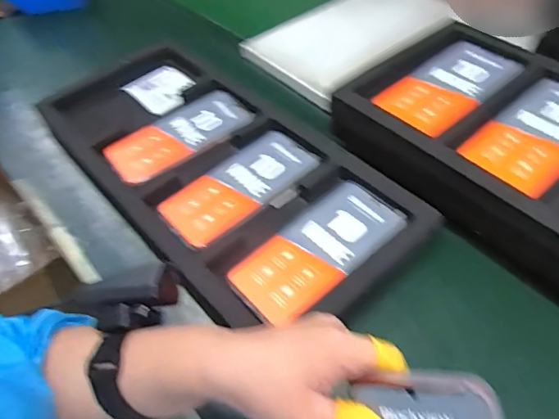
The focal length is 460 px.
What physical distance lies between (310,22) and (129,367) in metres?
0.601

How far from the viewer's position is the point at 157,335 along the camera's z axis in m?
0.307

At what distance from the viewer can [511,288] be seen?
0.418 meters

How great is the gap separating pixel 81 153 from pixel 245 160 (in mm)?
201

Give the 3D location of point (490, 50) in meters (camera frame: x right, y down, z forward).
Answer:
(0.249, -0.188, 0.543)

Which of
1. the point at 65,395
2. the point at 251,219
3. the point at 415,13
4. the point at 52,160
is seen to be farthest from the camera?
the point at 415,13

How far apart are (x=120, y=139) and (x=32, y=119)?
0.141m

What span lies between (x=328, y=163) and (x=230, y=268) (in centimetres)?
16.3

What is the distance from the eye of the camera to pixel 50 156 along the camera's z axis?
22.80 inches

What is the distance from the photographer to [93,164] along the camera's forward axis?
545 mm

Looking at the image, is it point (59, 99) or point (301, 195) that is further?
point (59, 99)

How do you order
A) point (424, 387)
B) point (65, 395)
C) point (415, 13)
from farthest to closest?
point (415, 13) → point (65, 395) → point (424, 387)

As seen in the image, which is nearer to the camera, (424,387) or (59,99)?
(424,387)

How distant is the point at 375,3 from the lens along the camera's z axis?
0.745m

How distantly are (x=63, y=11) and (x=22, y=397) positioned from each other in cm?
74.4

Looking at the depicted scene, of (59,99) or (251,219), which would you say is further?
(59,99)

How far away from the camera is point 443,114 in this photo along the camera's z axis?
18.97 inches

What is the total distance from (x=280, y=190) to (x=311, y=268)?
10.7 centimetres

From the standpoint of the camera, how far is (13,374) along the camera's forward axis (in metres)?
0.289

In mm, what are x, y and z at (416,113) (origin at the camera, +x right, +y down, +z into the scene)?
(143, -100, 481)

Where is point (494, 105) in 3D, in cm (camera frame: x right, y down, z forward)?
(22.4, -10.8, 47.9)

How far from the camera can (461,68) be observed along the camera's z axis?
0.522 meters

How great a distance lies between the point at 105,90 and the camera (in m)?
0.630
